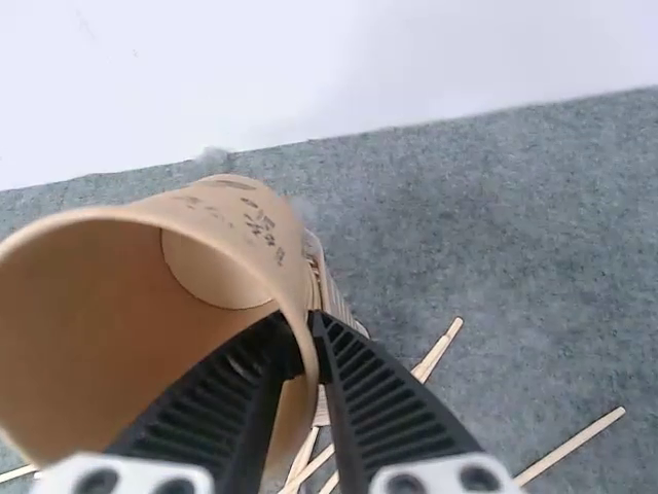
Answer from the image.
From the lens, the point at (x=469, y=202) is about 39.9cm away.
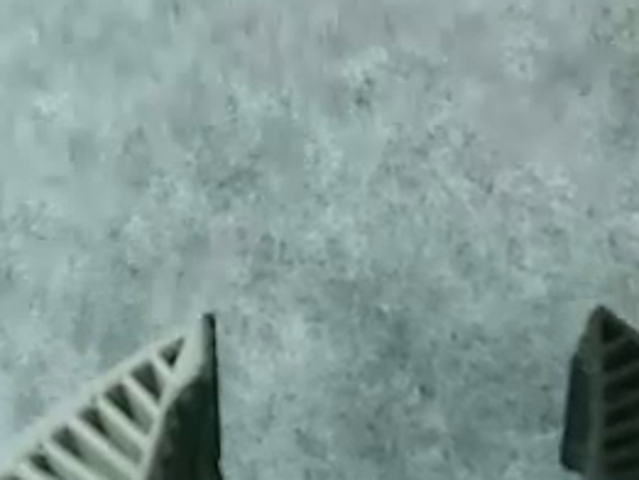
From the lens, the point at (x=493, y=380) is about 16.7cm away.
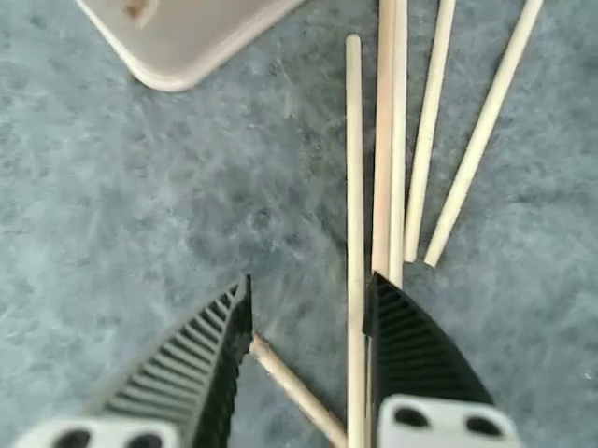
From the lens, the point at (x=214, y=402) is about 8.8cm away.
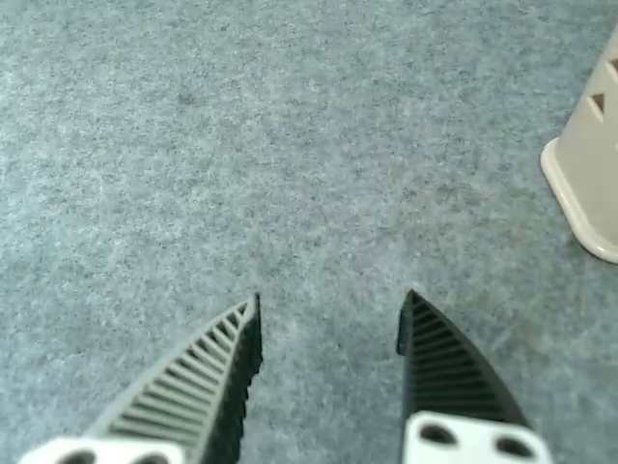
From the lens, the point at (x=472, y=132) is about 22.5cm away.
